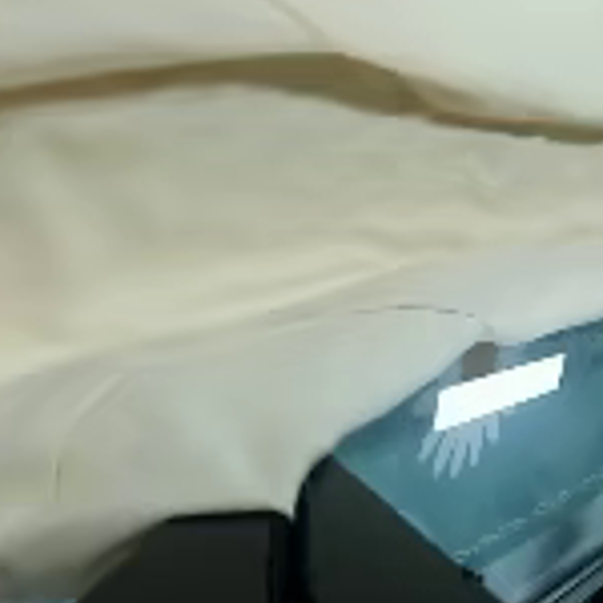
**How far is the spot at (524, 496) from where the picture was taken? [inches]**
22.8

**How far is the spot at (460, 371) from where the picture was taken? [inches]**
18.6

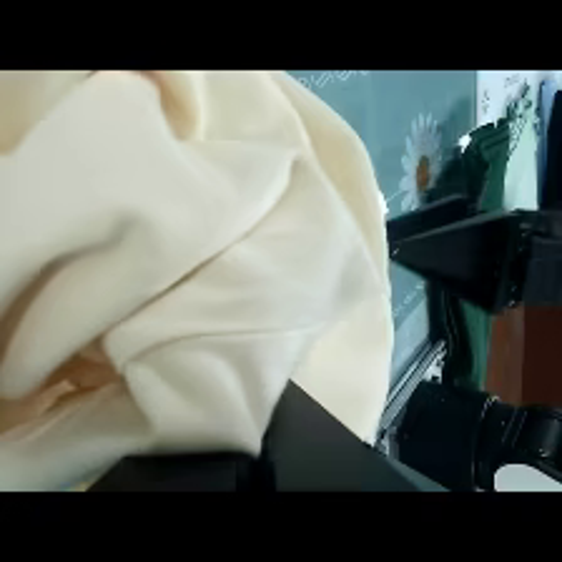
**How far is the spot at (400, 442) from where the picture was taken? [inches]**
22.9

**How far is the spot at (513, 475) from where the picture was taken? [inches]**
19.9

